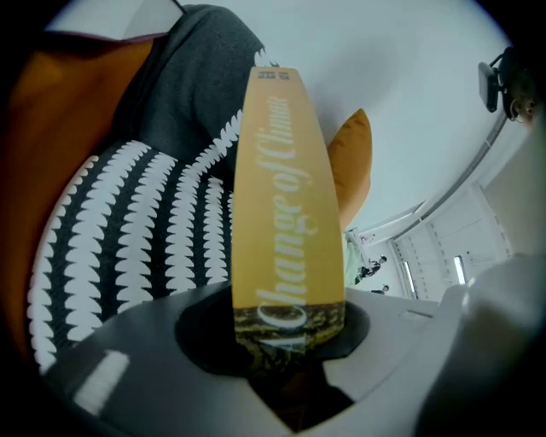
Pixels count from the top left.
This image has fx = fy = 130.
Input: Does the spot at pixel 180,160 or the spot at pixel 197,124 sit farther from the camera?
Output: the spot at pixel 180,160
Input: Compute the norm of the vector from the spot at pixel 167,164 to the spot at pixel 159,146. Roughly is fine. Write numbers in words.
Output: five centimetres
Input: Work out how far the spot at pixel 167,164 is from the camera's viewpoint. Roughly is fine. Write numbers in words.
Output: twenty-two centimetres
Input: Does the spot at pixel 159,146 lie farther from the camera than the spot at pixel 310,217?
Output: yes
